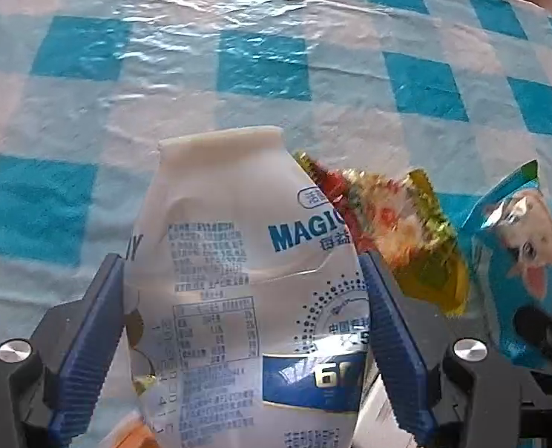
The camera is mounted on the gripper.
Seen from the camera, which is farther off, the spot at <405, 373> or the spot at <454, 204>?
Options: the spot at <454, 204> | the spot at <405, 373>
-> the spot at <454, 204>
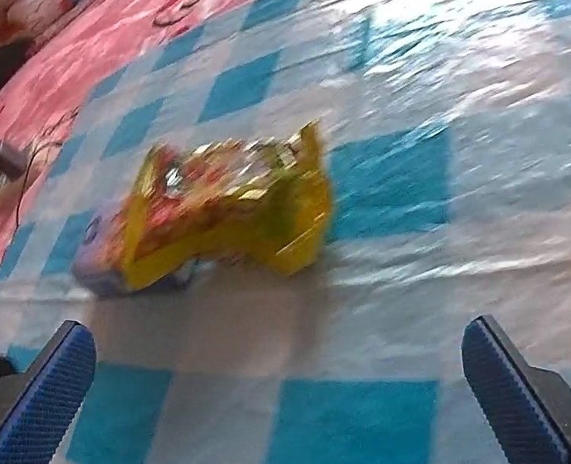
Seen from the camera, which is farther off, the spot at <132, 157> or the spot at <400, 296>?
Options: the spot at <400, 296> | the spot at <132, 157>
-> the spot at <132, 157>
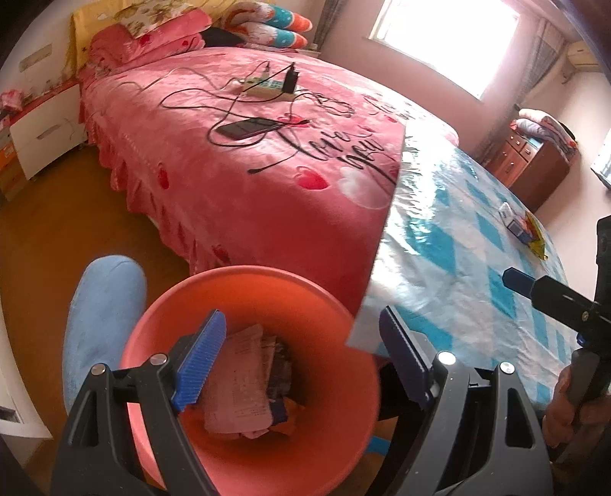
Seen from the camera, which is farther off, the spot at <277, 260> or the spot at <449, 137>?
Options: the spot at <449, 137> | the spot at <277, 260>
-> the spot at <449, 137>
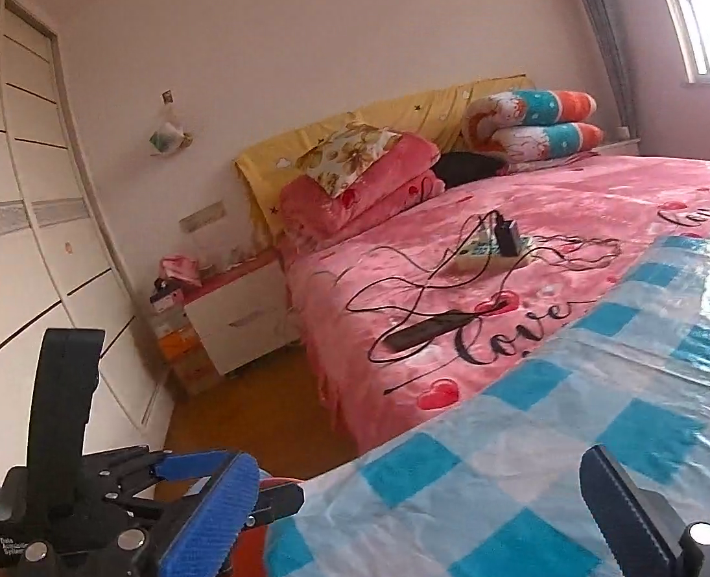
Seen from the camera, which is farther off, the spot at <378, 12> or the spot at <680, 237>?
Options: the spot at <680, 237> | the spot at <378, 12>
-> the spot at <378, 12>
